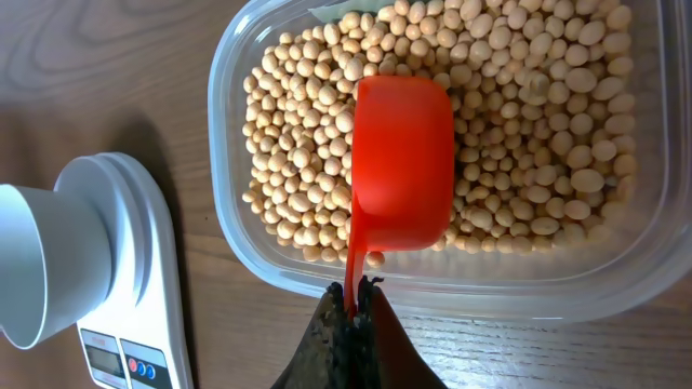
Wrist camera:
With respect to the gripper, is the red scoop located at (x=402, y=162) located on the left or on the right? Looks like right.
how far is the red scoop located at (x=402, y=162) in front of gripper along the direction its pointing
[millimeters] The red scoop located at (x=402, y=162): 26 millimeters.
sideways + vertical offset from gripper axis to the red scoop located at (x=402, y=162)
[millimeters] Go 18 millimeters right and 36 millimeters up.
